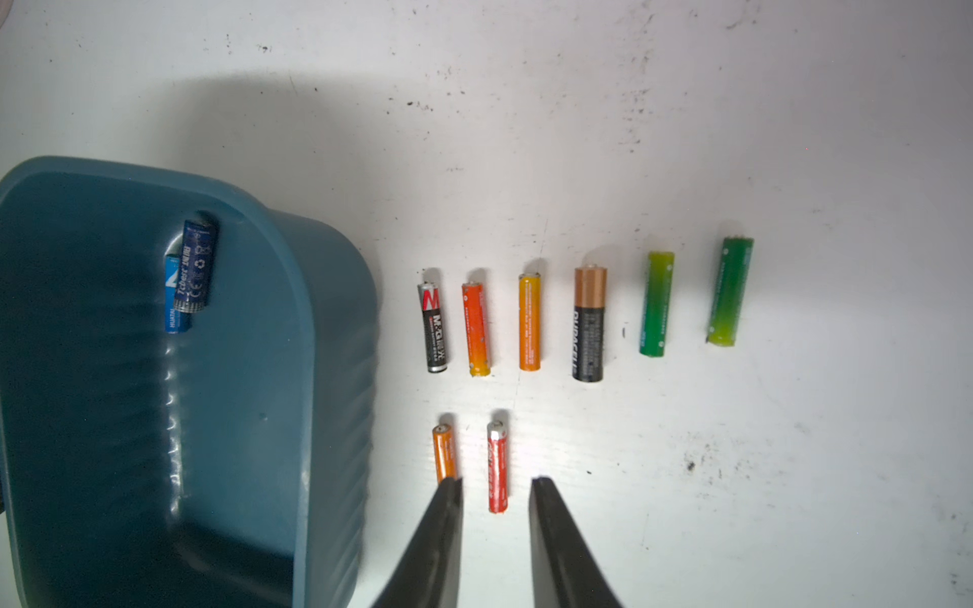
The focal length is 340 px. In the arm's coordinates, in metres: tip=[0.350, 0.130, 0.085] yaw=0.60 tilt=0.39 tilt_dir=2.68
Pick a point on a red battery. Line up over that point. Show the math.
Red battery: pixel (494, 429)
Going straight down, the gripper lands at: (518, 390)
Offset right in the image ≈ -0.010 m
Offset up in the image ≈ -0.016 m
Image right, in the arm's axes = (cos(yaw), sin(yaw)) = (cos(0.60), sin(0.60)) = (0.825, 0.565)
Image up, in the arm's axes = (-sin(yaw), cos(yaw)) = (-0.565, 0.825)
Move = offset right × image right + offset up × image up = -0.010 × (0.825, 0.565) + (-0.016) × (-0.565, 0.825) = (0.001, -0.019) m
New position = tip + move = (0.350, 0.130) + (0.001, -0.019) = (0.351, 0.111) m
Distance to move = √(0.001² + (-0.019)²) = 0.019 m
Lined up to begin with (within 0.02 m)? 0.019 < 0.02, so yes
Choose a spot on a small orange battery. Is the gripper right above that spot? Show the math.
Small orange battery: pixel (474, 307)
Going straight down, the gripper lands at: (518, 390)
Offset right in the image ≈ -0.020 m
Offset up in the image ≈ 0.040 m
Image right, in the arm's axes = (cos(yaw), sin(yaw)) = (cos(0.60), sin(0.60)) = (0.825, 0.565)
Image up, in the arm's axes = (-sin(yaw), cos(yaw)) = (-0.565, 0.825)
Move = offset right × image right + offset up × image up = -0.020 × (0.825, 0.565) + 0.040 × (-0.565, 0.825) = (-0.039, 0.022) m
New position = tip + move = (0.350, 0.130) + (-0.039, 0.022) = (0.311, 0.152) m
Distance to move = √((-0.039)² + 0.022²) = 0.045 m
Lined up (within 0.02 m)? 0.045 ≥ 0.02, so no
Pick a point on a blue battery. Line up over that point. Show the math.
Blue battery: pixel (197, 233)
Going straight down, the gripper lands at: (518, 390)
Offset right in the image ≈ -0.171 m
Offset up in the image ≈ 0.074 m
Image right, in the arm's axes = (cos(yaw), sin(yaw)) = (cos(0.60), sin(0.60)) = (0.825, 0.565)
Image up, in the arm's axes = (-sin(yaw), cos(yaw)) = (-0.565, 0.825)
Move = offset right × image right + offset up × image up = -0.171 × (0.825, 0.565) + 0.074 × (-0.565, 0.825) = (-0.183, -0.036) m
New position = tip + move = (0.350, 0.130) + (-0.183, -0.036) = (0.167, 0.094) m
Distance to move = √((-0.183)² + (-0.036)²) = 0.187 m
Lined up to begin with (within 0.02 m)? 0.187 ≥ 0.02, so no
